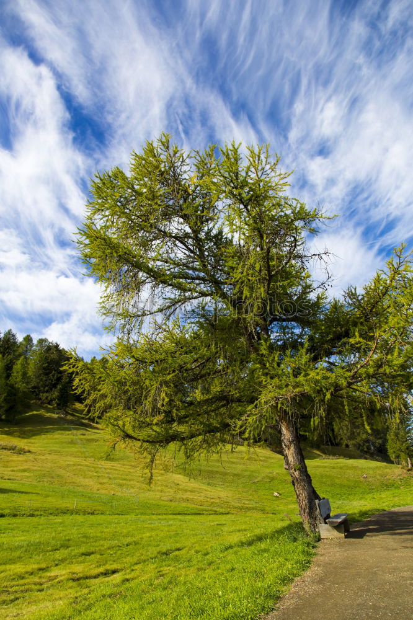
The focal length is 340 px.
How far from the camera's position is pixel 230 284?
966cm

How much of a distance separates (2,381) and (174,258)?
6190 cm

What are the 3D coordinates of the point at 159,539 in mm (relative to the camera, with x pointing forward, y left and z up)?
(13359, 1850, -9081)

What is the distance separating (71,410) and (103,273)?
72.8 meters

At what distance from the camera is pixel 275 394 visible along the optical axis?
712 cm

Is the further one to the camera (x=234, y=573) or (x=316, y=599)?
(x=234, y=573)

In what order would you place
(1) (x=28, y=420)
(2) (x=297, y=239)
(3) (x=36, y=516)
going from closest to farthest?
1. (2) (x=297, y=239)
2. (3) (x=36, y=516)
3. (1) (x=28, y=420)

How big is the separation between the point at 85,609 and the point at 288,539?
15.7ft

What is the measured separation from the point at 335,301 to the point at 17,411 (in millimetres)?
66550

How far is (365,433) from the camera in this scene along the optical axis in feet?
32.3

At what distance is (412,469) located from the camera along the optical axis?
41188 mm

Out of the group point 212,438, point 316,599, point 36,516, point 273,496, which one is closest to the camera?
point 316,599

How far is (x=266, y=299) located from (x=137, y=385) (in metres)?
4.09

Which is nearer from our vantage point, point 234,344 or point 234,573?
point 234,573

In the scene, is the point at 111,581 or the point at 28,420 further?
the point at 28,420

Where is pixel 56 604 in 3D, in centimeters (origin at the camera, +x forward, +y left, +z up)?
(750, 334, -654)

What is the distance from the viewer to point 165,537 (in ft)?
45.2

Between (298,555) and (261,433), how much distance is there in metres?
2.71

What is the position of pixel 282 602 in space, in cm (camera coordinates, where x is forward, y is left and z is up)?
(480, -108, -416)

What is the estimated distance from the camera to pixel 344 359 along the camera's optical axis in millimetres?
7387

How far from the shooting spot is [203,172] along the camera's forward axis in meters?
8.62

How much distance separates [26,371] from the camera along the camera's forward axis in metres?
66.8

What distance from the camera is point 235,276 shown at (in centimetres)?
784
